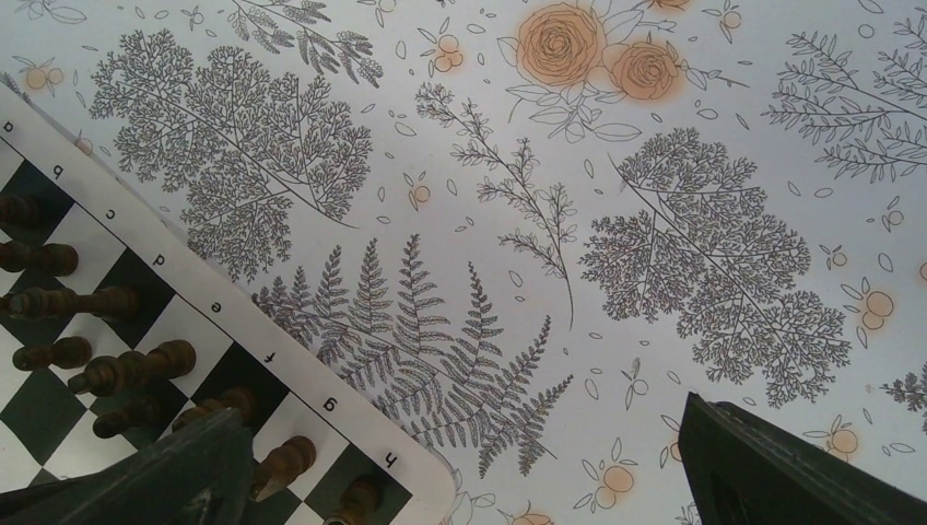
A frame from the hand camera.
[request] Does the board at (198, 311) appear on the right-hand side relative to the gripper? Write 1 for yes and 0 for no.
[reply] 0
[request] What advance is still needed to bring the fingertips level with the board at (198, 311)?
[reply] 121 mm
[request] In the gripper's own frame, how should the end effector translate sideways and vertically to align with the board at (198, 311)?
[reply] 136 mm to the left, then 46 mm down
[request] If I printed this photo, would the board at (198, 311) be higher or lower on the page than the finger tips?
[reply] higher
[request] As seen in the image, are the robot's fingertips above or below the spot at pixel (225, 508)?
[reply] above
